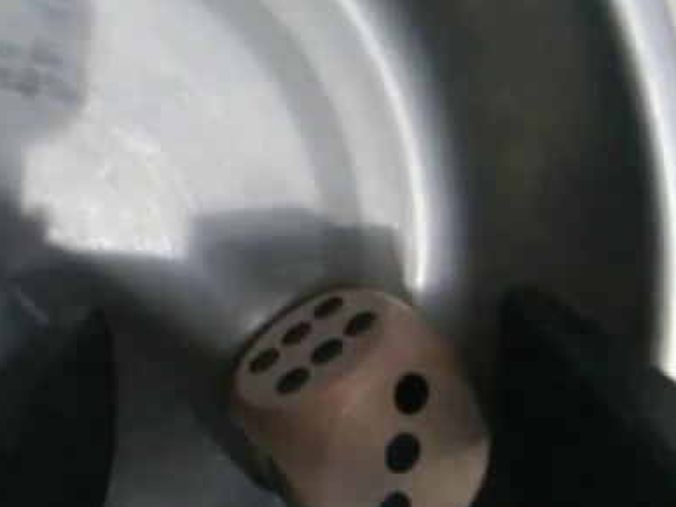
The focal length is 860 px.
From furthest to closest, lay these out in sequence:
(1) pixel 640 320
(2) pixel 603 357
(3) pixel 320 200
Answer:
1. (3) pixel 320 200
2. (1) pixel 640 320
3. (2) pixel 603 357

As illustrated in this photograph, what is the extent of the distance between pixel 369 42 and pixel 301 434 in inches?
2.49

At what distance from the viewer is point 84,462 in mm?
106

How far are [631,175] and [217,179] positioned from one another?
6.0cm

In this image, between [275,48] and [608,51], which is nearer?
[608,51]

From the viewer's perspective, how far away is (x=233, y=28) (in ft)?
0.434

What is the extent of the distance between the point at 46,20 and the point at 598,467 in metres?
0.093

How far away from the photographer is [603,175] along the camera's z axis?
4.81 inches

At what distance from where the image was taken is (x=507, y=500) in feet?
0.437

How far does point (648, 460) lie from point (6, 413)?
0.197 feet

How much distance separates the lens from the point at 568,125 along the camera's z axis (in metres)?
0.124

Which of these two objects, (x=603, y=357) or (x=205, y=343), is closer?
(x=603, y=357)

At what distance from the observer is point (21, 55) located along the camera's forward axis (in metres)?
0.121

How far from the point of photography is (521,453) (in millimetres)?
116

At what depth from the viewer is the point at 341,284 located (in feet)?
0.476

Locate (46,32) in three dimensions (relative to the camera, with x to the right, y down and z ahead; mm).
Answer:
(-43, -32, 121)

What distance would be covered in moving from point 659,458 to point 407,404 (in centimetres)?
4.4

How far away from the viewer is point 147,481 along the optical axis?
5.38 inches

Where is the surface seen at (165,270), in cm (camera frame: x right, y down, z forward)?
(-2.7, 0.3, 13.4)

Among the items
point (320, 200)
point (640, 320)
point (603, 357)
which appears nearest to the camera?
point (603, 357)

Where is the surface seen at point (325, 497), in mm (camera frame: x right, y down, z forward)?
(-2, 31, 114)

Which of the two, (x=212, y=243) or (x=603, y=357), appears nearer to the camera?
(x=603, y=357)

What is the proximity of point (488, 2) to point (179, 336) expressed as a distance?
0.069 metres
